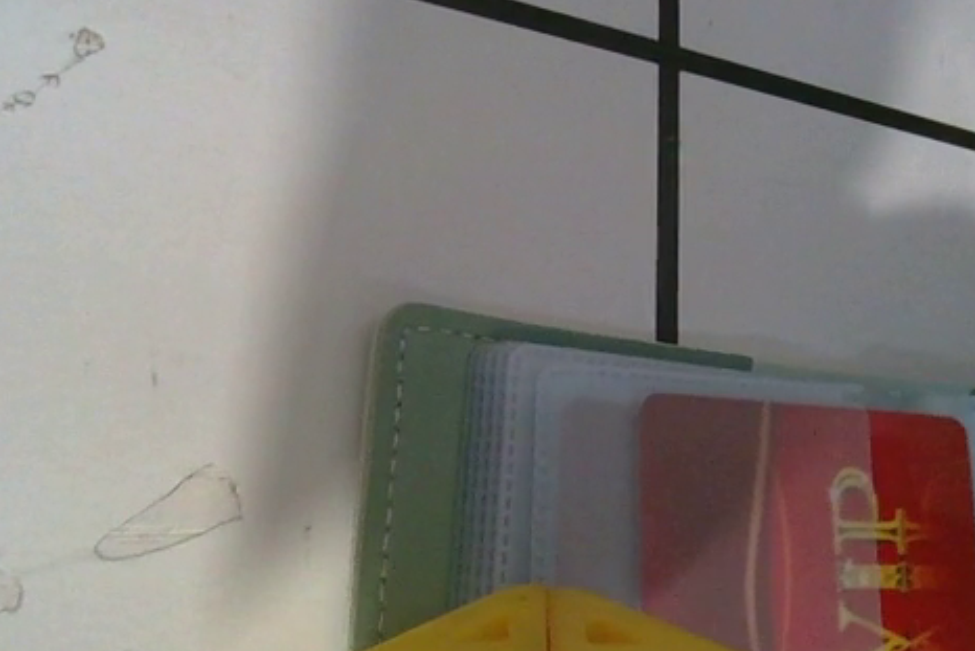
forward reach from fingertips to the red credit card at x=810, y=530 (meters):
0.019
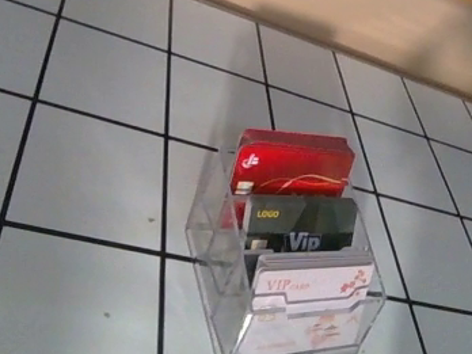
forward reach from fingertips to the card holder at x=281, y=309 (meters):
0.145
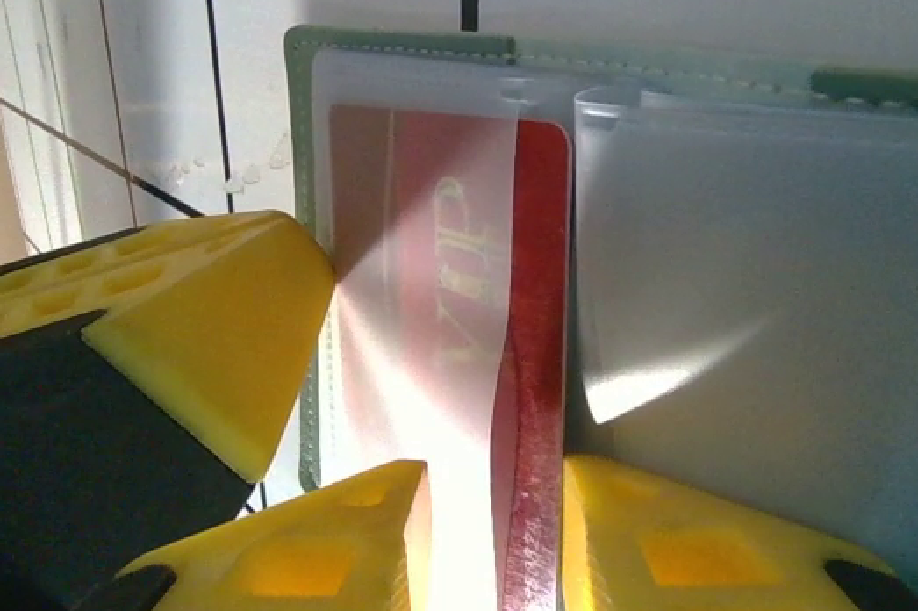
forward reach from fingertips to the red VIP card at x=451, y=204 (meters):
0.026
